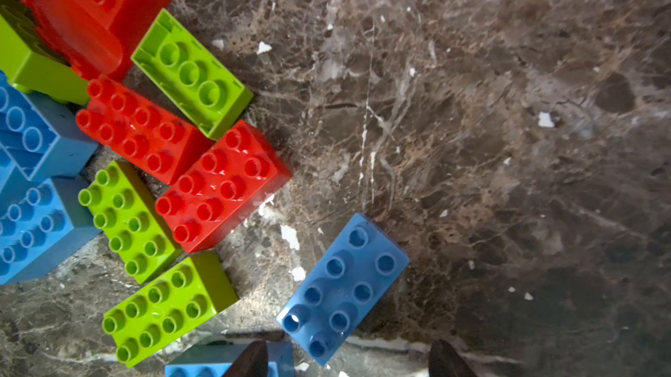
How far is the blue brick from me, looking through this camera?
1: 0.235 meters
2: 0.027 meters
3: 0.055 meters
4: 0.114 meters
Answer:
4
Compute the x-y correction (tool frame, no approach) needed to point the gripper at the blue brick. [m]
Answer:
Left 0.001 meters / up 0.008 meters
